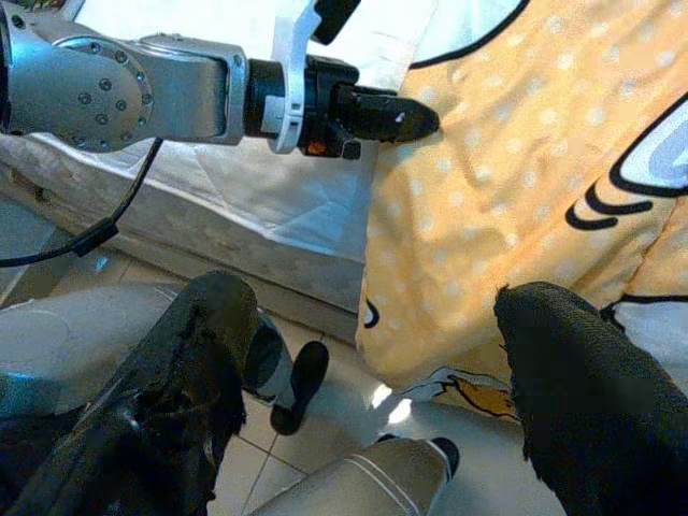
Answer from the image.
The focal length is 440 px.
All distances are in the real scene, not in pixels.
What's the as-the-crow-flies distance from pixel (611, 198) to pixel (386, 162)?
~15.1 centimeters
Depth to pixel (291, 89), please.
~25.7 centimeters
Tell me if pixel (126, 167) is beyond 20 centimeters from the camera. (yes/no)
Yes
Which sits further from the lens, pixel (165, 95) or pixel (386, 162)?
Pixel (386, 162)
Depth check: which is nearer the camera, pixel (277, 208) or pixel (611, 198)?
Pixel (611, 198)
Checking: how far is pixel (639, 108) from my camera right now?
~27.2 centimeters
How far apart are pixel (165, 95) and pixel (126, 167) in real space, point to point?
~31.4 centimeters
